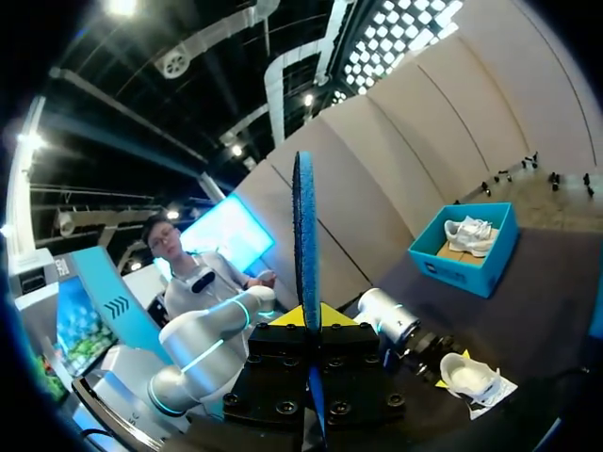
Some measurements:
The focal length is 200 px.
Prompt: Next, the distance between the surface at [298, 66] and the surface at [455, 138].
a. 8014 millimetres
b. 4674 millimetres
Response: b. 4674 millimetres

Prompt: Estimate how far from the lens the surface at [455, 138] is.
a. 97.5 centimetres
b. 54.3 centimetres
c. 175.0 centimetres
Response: c. 175.0 centimetres

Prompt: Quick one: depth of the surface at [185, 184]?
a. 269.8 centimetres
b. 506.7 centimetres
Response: b. 506.7 centimetres

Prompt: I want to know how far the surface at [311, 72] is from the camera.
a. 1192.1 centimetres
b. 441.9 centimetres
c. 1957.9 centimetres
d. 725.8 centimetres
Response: b. 441.9 centimetres

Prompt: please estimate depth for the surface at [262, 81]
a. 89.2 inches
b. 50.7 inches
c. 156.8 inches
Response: c. 156.8 inches

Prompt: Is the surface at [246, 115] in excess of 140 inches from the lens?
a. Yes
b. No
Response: a. Yes

